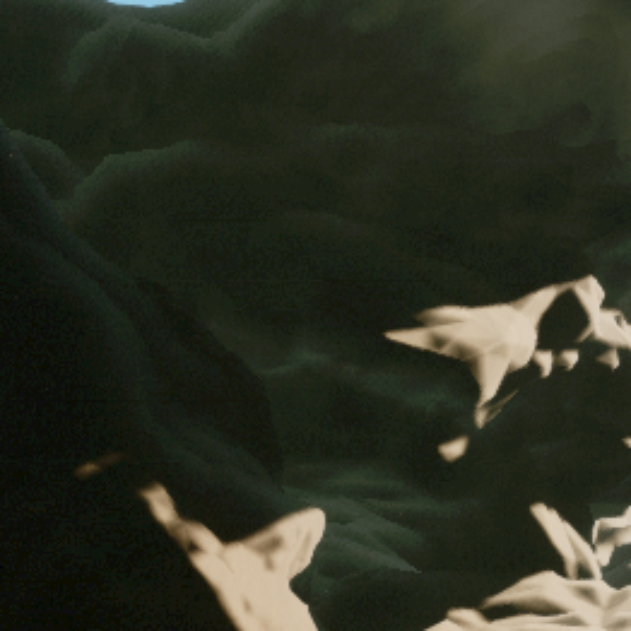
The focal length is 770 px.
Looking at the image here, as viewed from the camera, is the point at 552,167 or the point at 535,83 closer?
the point at 552,167

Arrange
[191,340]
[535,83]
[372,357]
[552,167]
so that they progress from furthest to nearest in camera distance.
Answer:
[535,83] > [552,167] > [191,340] > [372,357]

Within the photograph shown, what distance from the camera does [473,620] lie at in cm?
1173

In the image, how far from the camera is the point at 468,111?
1890cm

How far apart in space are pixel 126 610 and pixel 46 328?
334 centimetres

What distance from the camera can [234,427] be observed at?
12907 mm

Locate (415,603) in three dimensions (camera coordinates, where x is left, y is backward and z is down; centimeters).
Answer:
(-173, -1273, 496)

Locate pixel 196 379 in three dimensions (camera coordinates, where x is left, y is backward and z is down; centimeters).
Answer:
(175, -1220, 103)

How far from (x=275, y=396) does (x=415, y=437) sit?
2.74m

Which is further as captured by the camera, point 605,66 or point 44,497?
point 605,66

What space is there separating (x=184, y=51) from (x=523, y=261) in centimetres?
1245

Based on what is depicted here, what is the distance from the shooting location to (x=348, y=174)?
1679 cm

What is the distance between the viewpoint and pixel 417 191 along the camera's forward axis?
15838 millimetres

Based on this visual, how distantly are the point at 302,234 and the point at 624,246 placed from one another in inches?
299

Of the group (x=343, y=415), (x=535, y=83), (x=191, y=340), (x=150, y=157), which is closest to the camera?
(x=343, y=415)

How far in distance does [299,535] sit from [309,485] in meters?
4.97

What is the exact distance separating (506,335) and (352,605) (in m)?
5.80

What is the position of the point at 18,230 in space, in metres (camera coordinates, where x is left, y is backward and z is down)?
(3.30, -9.62, -0.92)

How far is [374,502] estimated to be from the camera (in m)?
15.2

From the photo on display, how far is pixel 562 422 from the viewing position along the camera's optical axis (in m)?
15.4

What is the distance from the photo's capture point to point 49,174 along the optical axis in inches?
766

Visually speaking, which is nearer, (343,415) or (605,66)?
(343,415)

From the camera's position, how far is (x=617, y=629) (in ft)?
33.1
